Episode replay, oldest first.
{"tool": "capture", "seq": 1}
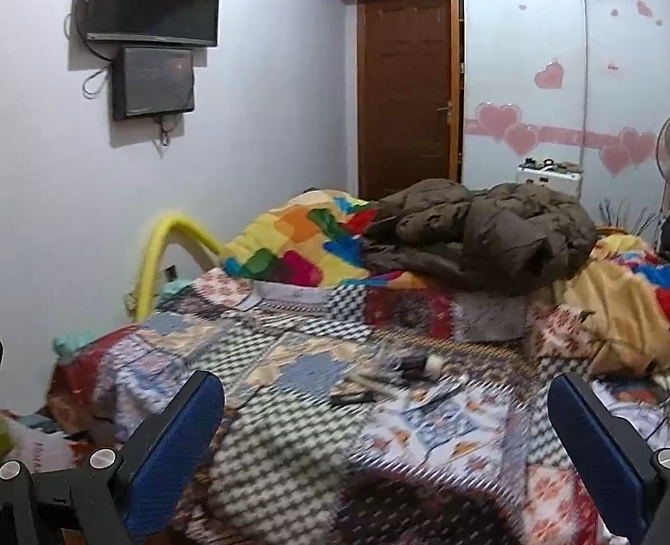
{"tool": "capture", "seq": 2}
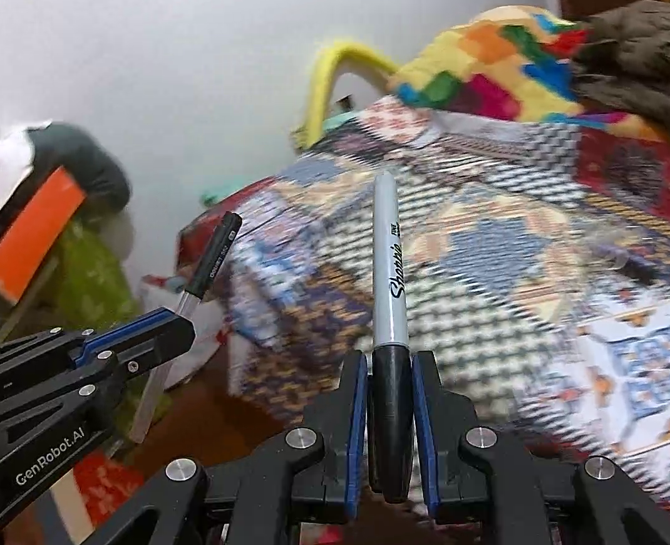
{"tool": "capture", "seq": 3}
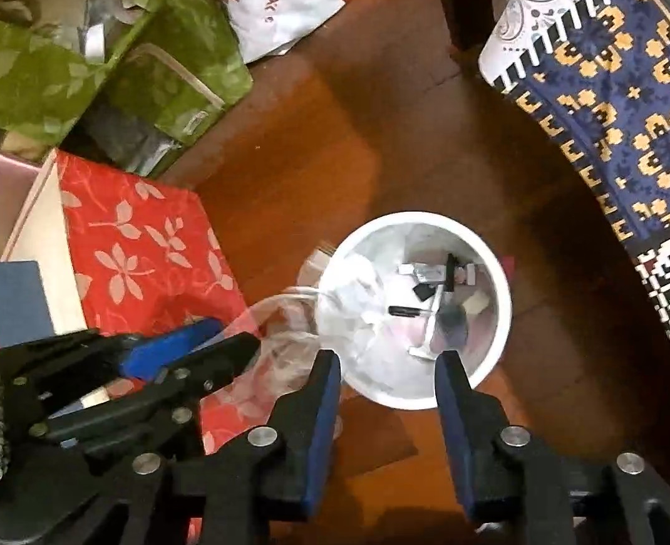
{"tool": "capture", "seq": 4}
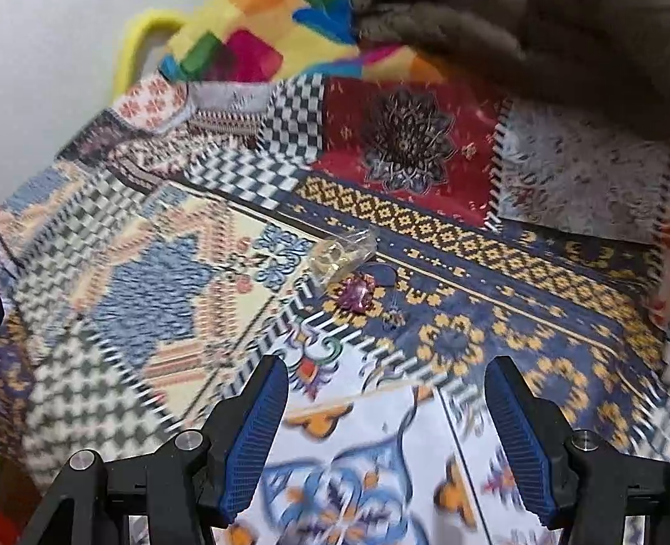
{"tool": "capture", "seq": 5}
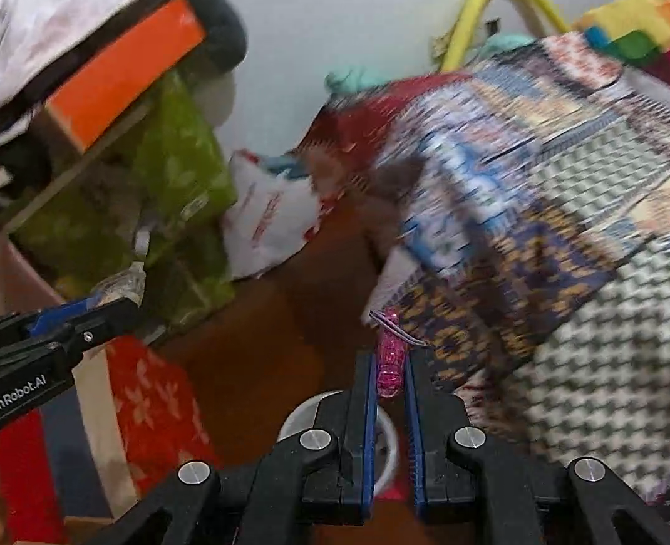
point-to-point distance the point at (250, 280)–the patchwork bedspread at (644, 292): 926 mm.
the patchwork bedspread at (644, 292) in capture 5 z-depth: 265 mm.
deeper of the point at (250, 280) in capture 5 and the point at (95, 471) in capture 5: The point at (250, 280) in capture 5.
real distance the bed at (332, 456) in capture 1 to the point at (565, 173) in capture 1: 1897 mm.
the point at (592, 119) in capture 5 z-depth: 391 mm.
